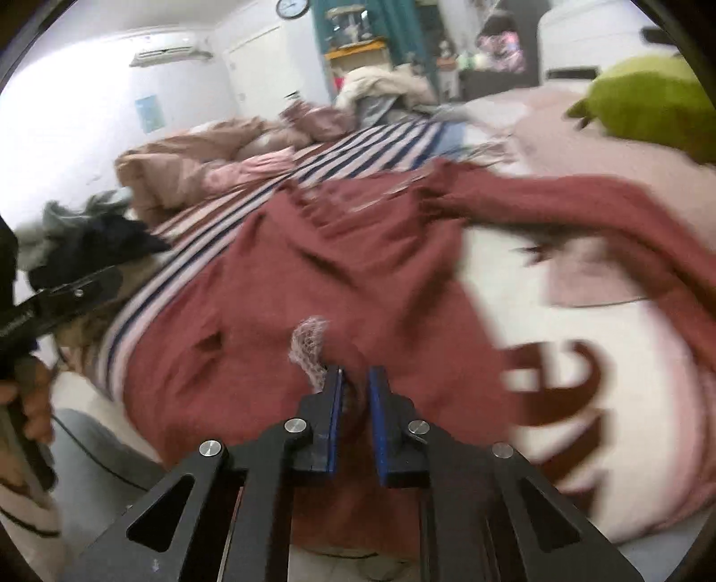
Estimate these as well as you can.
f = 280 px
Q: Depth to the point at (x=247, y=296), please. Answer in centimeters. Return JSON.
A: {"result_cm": 21.0}
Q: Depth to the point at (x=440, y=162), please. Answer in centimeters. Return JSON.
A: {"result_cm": 30.1}
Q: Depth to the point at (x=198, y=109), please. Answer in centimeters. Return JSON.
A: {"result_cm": 221.2}
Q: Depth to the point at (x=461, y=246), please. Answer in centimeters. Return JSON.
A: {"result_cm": 21.5}
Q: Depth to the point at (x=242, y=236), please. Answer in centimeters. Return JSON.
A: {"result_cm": 28.5}
